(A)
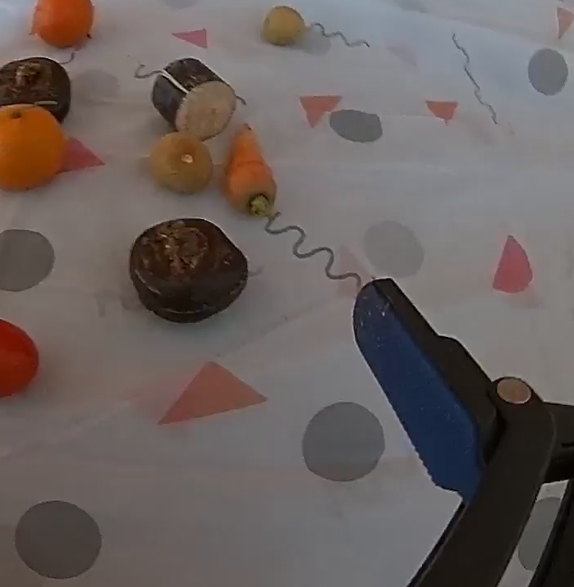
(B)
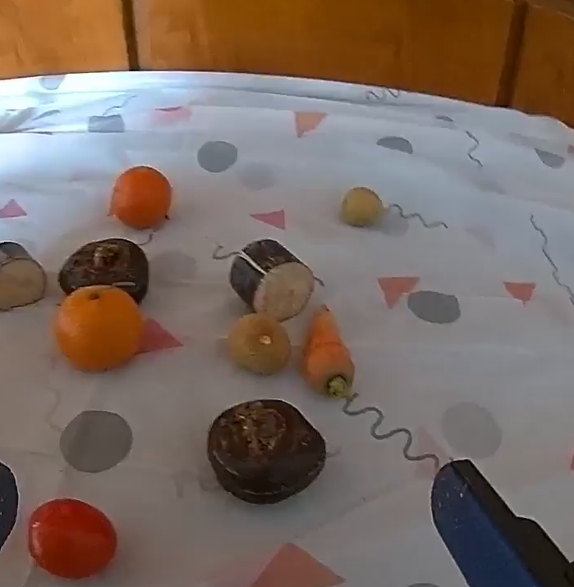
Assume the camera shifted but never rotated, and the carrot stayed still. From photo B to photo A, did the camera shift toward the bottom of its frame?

yes

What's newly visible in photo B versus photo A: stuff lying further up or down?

up

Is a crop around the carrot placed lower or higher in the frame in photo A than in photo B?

higher

